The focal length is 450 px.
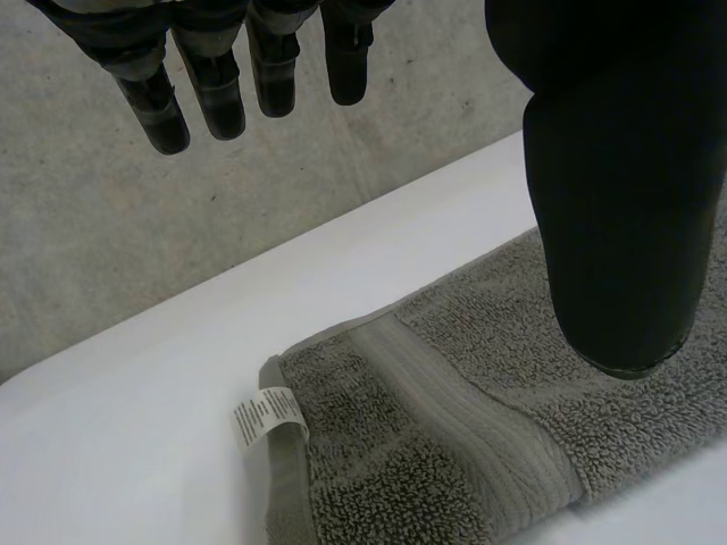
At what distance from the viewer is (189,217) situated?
0.60m

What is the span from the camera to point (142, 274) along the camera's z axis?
600mm

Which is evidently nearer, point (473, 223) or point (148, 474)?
point (148, 474)

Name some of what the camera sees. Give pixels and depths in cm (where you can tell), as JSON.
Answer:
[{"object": "white label", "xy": [267, 418]}, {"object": "table", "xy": [126, 442], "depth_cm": 31.2}, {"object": "towel", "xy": [454, 397]}]

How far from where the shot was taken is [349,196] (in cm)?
68.3

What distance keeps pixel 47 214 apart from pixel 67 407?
0.27 meters

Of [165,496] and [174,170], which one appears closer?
[165,496]

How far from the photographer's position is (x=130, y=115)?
0.55m

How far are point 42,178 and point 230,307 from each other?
0.28m

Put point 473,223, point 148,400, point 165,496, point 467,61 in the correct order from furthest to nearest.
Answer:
point 467,61 > point 473,223 > point 148,400 > point 165,496

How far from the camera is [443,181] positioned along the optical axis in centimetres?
65.7

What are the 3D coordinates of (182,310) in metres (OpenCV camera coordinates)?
(-0.223, 0.042, 0.545)

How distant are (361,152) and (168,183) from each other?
0.28 meters

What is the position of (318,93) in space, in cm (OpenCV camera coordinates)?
(-6.5, -25.7, 62.6)

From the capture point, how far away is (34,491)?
0.980ft

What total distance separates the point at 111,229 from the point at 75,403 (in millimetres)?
256

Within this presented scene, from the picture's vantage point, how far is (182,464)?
27.0cm

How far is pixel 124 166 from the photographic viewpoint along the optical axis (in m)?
0.56
